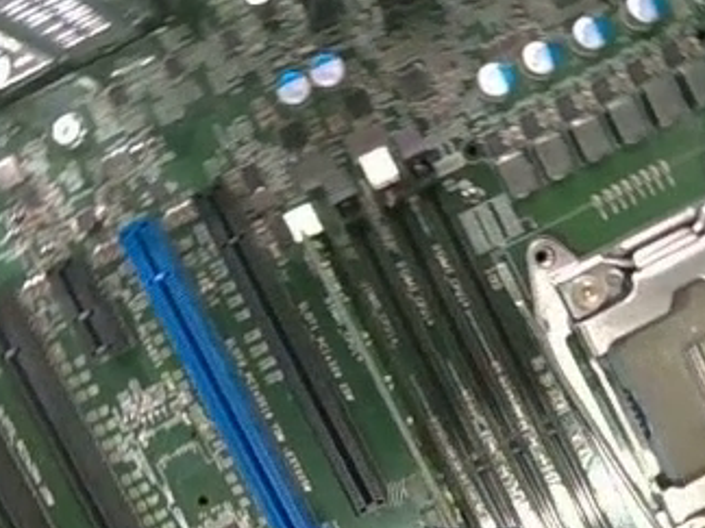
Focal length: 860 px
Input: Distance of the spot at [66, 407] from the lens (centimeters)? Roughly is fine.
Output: 23 centimeters
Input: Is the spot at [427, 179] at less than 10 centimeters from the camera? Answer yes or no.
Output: no
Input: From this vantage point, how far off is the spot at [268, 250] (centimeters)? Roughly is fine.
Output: 22 centimeters
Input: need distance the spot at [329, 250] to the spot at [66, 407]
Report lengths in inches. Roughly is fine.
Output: 3 inches
